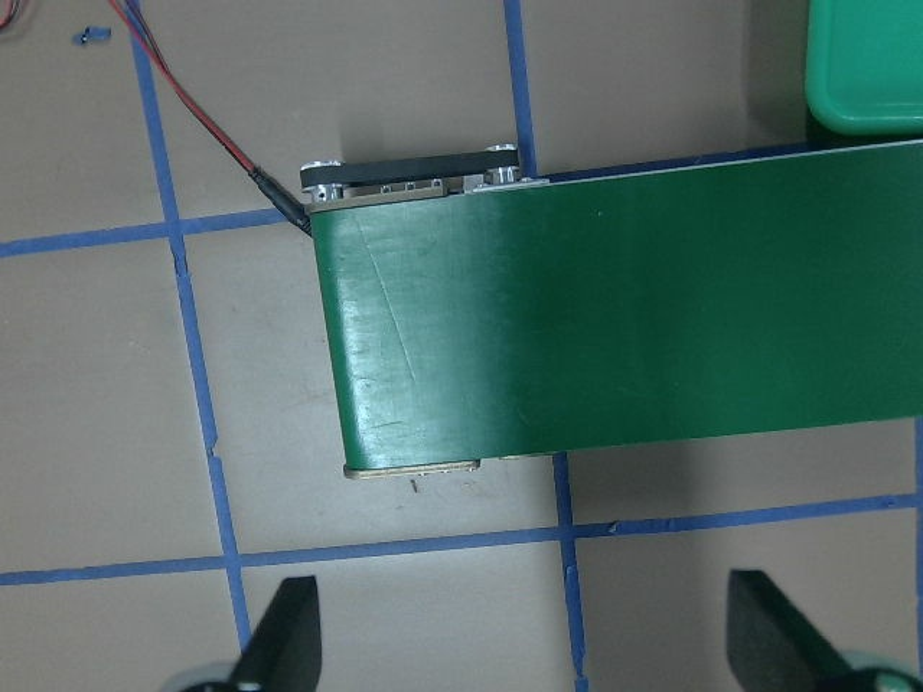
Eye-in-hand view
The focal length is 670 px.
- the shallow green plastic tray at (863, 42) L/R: Right.
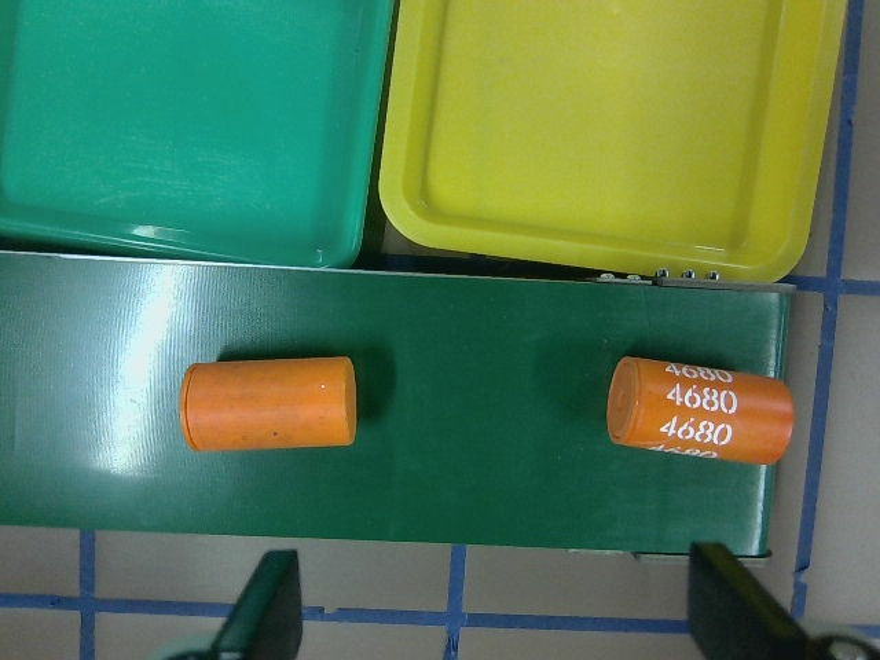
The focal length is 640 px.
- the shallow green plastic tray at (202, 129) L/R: Left.
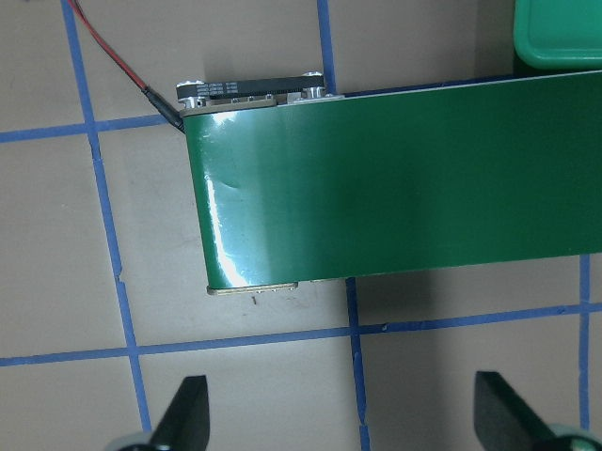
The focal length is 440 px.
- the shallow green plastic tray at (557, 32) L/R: Right.
